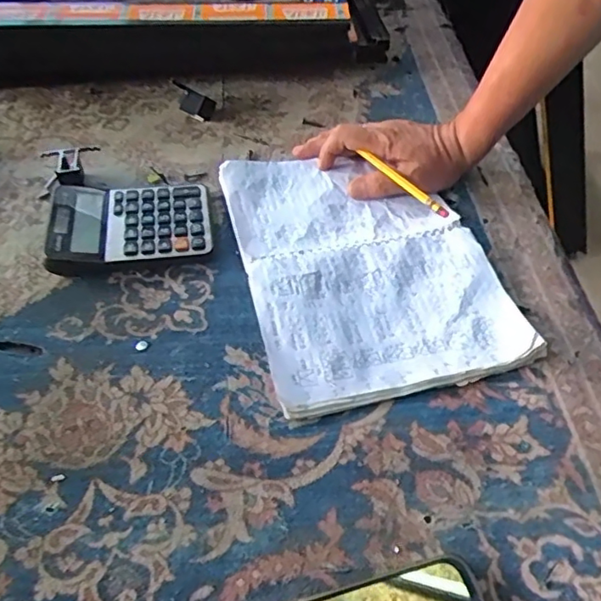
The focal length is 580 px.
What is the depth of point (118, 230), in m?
0.52
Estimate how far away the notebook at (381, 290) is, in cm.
51.2
